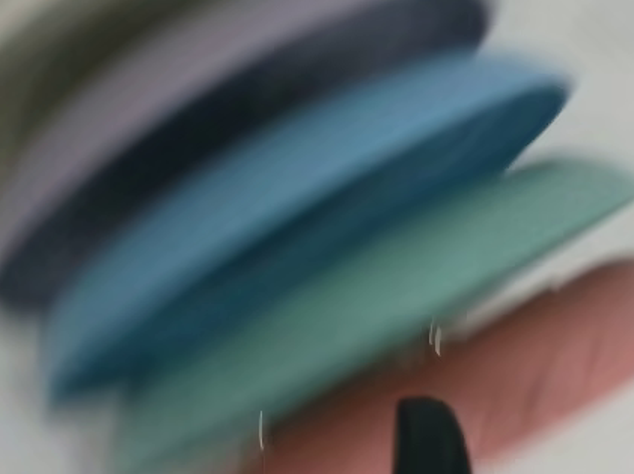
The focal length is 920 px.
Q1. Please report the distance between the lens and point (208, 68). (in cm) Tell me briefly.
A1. I'd estimate 21.2 cm.

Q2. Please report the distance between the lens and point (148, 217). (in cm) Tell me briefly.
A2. I'd estimate 22.4 cm.

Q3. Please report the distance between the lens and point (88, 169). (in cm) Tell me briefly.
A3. I'd estimate 21.9 cm.

